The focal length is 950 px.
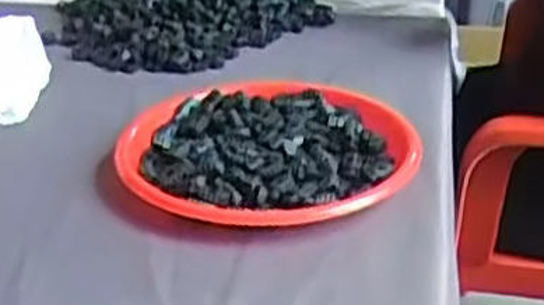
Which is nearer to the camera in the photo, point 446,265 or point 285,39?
point 446,265

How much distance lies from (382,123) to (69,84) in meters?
0.31

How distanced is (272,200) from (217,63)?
0.30 metres

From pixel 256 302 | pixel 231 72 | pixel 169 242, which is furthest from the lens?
pixel 231 72

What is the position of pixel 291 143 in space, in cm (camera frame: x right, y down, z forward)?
(1.5, -0.7, 73.8)

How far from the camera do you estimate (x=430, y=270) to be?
0.65 meters

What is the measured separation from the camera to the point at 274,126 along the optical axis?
29.92 inches

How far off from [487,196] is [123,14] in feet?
1.38

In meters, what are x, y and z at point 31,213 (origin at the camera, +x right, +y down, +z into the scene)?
(-0.174, 0.044, 0.686)

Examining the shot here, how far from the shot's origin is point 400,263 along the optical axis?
0.64m

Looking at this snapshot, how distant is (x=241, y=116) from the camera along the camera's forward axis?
0.78m

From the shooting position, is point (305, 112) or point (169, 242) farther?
point (305, 112)

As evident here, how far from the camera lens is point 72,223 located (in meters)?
0.68

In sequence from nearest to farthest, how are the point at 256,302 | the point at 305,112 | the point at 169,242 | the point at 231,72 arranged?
the point at 256,302
the point at 169,242
the point at 305,112
the point at 231,72

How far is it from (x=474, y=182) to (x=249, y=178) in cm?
31.2

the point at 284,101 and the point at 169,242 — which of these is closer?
the point at 169,242

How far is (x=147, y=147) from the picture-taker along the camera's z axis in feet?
2.45

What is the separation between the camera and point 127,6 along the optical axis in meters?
1.01

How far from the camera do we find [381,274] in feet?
2.03

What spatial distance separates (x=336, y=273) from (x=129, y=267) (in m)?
0.14

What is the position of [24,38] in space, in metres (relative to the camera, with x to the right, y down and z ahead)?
(-0.231, -0.106, 0.885)

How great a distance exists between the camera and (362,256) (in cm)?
62.8

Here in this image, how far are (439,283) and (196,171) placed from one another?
19.4 cm
